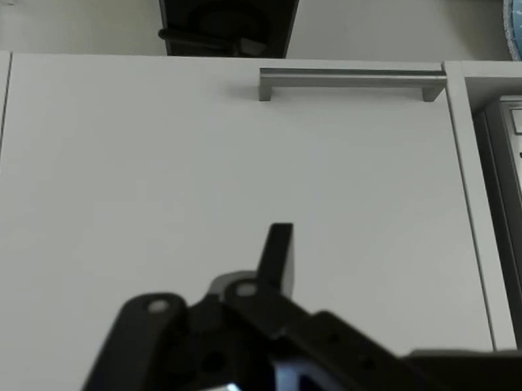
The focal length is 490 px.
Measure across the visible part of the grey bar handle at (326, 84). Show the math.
Real span: about 18.4 cm
Opposite edges: (260, 84), (445, 85)
Span in the image = sqrt((445 - 260)^2 + (85 - 84)^2) = 185 px
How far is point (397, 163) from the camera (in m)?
0.469
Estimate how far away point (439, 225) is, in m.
0.456
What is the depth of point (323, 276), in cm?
41.9
